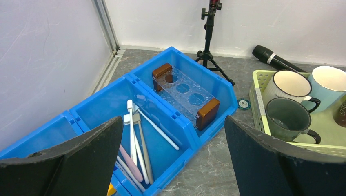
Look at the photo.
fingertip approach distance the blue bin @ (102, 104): 17.4 centimetres
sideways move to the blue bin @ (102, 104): 17.2 centimetres left
